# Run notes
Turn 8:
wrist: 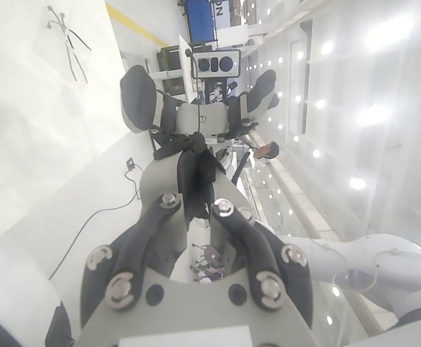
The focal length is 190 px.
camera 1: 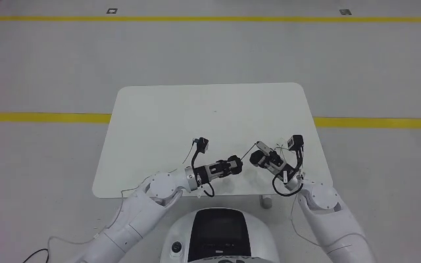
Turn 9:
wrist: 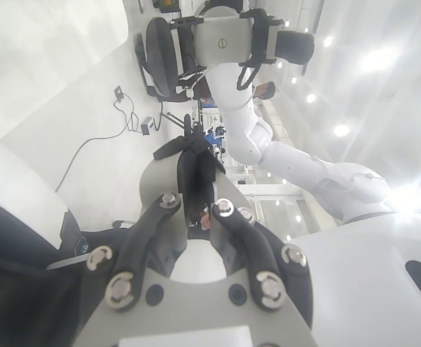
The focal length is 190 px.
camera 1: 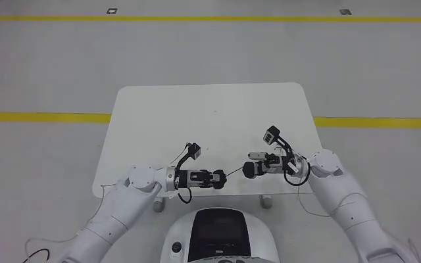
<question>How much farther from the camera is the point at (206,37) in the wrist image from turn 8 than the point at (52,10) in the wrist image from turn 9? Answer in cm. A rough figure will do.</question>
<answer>457 cm.</answer>
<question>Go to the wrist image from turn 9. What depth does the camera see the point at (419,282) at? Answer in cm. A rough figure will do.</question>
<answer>27 cm.</answer>
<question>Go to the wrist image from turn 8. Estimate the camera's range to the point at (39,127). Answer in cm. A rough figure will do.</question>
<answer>22 cm.</answer>
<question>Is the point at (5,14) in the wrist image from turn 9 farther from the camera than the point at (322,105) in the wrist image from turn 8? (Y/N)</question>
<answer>N.</answer>
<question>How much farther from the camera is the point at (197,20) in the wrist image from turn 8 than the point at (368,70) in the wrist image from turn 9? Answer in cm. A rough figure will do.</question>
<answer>76 cm.</answer>
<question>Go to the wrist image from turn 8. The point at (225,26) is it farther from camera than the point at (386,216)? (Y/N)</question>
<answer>Y.</answer>
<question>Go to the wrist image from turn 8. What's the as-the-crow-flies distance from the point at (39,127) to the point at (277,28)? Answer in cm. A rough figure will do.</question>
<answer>730 cm.</answer>
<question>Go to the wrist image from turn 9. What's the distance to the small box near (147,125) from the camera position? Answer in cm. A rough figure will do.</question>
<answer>213 cm.</answer>
